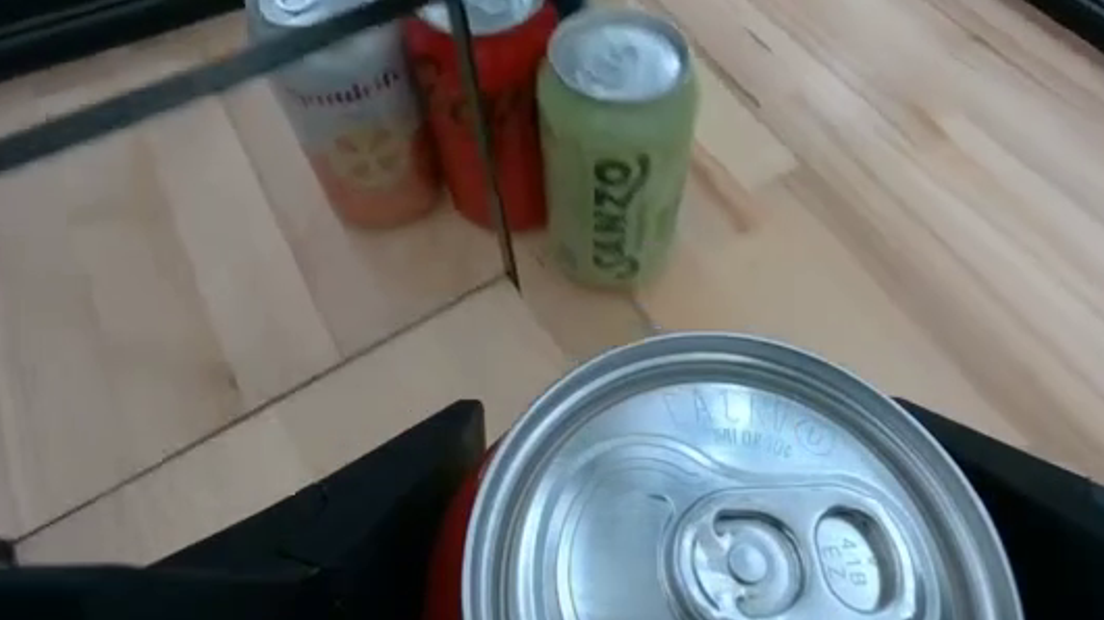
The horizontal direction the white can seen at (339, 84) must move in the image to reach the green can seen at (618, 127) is right.
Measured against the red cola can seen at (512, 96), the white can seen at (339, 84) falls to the left in the image.
